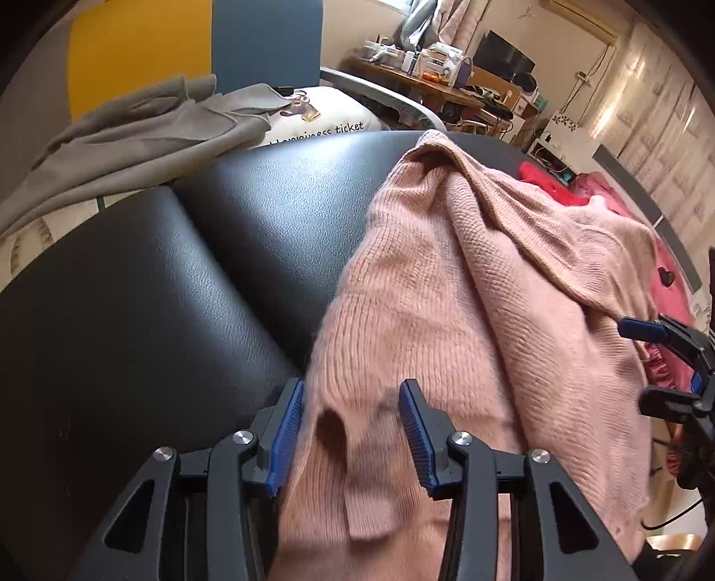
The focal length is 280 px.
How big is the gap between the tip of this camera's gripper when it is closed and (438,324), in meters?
0.075

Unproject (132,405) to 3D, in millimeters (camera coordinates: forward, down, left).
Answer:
(105, 50, 116)

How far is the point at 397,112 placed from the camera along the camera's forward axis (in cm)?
63.4

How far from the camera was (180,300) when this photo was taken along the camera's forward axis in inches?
6.00

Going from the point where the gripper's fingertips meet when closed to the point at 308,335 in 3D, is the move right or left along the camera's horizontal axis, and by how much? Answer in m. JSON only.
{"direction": "left", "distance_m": 0.023}

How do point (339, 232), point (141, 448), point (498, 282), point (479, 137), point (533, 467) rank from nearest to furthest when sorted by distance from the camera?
point (533, 467)
point (141, 448)
point (498, 282)
point (339, 232)
point (479, 137)

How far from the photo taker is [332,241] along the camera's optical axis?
20.0 centimetres

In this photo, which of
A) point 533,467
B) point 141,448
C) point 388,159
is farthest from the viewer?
point 388,159

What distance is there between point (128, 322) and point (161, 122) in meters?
0.539

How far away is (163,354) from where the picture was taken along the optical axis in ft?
0.420

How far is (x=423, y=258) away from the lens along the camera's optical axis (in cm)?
19.7

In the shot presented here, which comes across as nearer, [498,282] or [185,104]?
[498,282]

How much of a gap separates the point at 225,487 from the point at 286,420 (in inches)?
1.48

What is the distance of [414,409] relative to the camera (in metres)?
0.102

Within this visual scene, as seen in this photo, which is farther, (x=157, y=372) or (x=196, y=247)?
(x=196, y=247)

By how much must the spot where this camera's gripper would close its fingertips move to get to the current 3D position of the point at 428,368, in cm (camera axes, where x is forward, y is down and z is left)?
(2.2, -0.1, -4.5)

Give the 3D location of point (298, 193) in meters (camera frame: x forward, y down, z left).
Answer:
(0.227, -0.104, 0.047)

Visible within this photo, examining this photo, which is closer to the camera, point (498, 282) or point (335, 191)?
point (498, 282)

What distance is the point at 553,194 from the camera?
399mm

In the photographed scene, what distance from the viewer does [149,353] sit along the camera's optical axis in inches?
4.95

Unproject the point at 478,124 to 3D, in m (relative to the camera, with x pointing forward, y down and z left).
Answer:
(1.184, -1.062, -0.726)

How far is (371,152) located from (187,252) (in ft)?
0.834

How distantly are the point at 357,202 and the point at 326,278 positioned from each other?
0.097m

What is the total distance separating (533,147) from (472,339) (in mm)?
3021

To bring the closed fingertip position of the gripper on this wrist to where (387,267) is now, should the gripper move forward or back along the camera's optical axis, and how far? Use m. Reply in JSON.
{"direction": "forward", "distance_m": 0.047}

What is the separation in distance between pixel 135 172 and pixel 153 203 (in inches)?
10.92

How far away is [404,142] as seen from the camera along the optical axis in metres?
0.362
